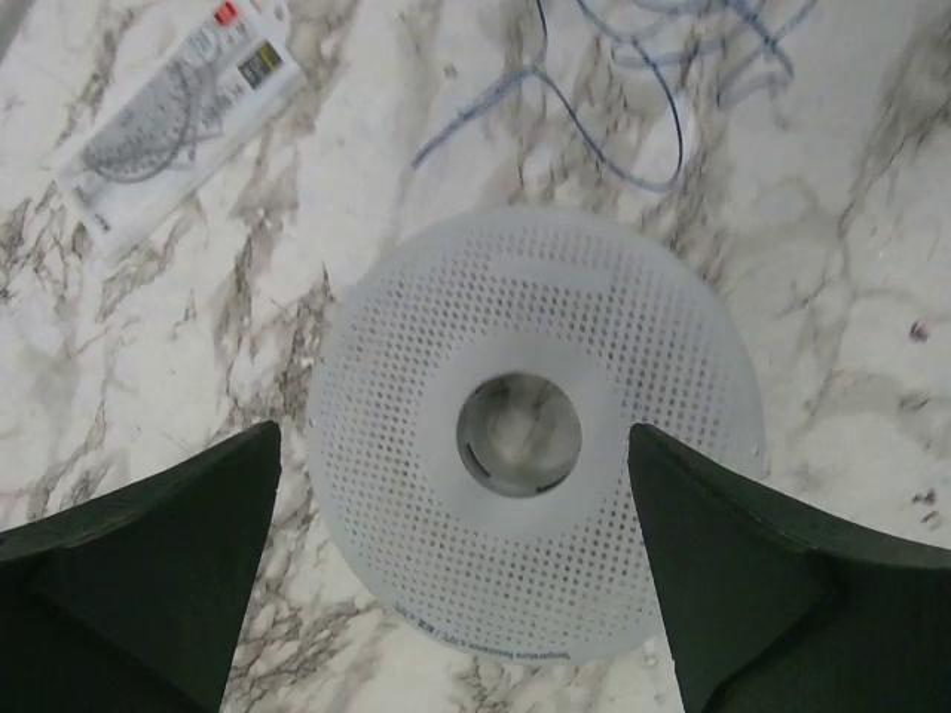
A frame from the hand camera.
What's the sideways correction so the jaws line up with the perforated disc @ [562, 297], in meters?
0.042 m to the right.
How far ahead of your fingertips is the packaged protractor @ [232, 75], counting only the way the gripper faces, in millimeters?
280 mm more.
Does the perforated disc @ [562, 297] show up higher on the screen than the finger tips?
Yes.
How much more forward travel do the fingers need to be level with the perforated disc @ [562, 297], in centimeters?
It's 9.9 cm.
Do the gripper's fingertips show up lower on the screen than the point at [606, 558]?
No.
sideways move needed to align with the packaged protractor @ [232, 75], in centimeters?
It's 14.4 cm to the left.
